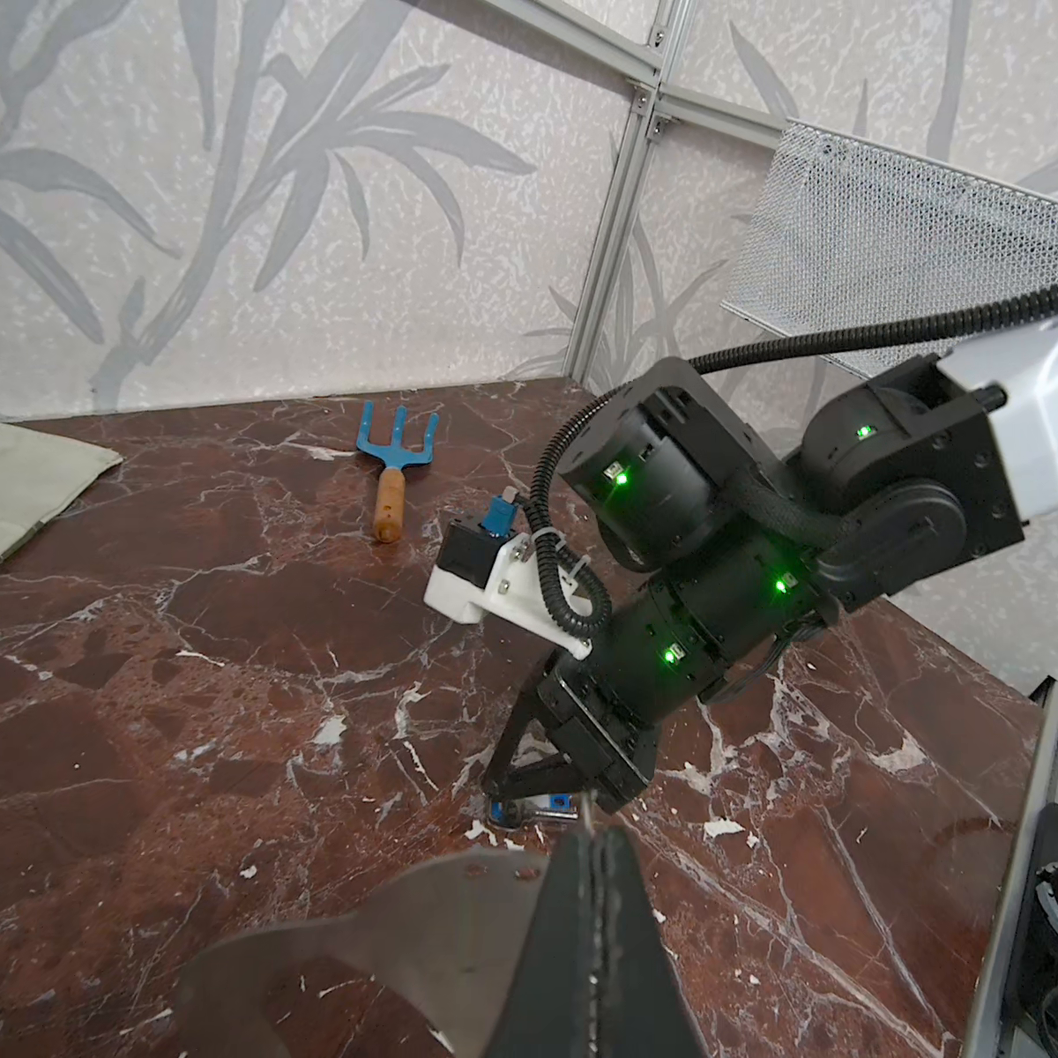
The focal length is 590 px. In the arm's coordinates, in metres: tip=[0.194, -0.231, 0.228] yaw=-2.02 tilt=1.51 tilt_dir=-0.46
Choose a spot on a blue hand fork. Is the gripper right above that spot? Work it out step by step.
Blue hand fork: pixel (389, 497)
Where the gripper would land: below the image
Error right in the image ~ -0.123 m
Error up in the image ~ 0.385 m
Image right, in the arm's axes = (cos(yaw), sin(yaw)) = (cos(-2.02), sin(-2.02)) = (-0.434, -0.901)
Image up, in the arm's axes = (-sin(yaw), cos(yaw)) = (0.901, -0.434)
Move = error right * image right + error up * image up = -0.123 * (-0.434, -0.901) + 0.385 * (0.901, -0.434) = (0.400, -0.056) m
Target = tip + move = (0.194, -0.231) + (0.400, -0.056) = (0.594, -0.287) m
Length of the move = sqrt(0.400**2 + (-0.056)**2) = 0.404 m
Lined up (within 0.02 m)? 0.404 >= 0.02, so no
